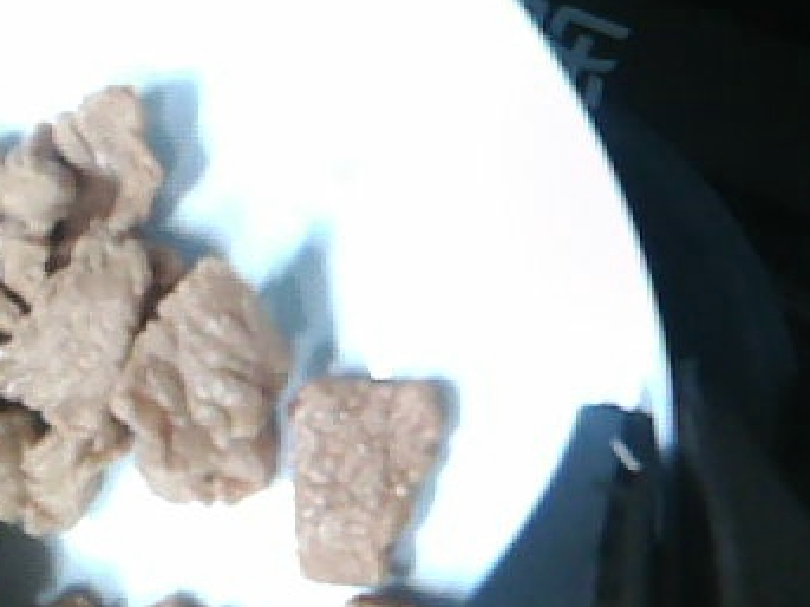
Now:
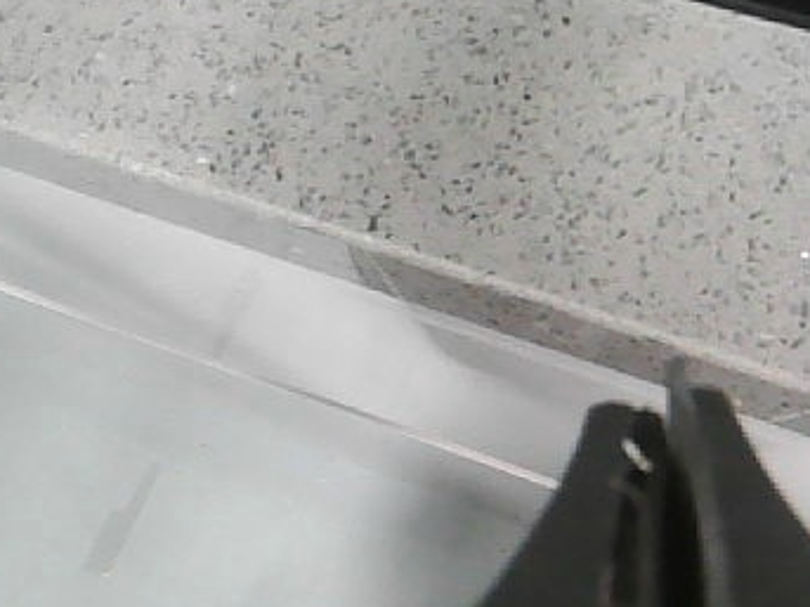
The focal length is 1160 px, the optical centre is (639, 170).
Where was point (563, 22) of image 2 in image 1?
out of view
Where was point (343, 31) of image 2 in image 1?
out of view
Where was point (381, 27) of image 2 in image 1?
out of view
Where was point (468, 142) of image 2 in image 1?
out of view
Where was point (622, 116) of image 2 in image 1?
out of view
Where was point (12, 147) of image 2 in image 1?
out of view
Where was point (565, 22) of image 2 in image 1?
out of view
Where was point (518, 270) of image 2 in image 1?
out of view
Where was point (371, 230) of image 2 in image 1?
out of view
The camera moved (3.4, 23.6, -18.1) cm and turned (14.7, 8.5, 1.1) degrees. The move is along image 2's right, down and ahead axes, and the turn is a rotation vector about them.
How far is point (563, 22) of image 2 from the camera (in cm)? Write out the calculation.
In image 1: out of view, so can't triangulate
Depth ≈ 29.7 cm
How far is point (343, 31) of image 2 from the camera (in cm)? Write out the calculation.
In image 1: out of view, so can't triangulate
Depth ≈ 29.9 cm
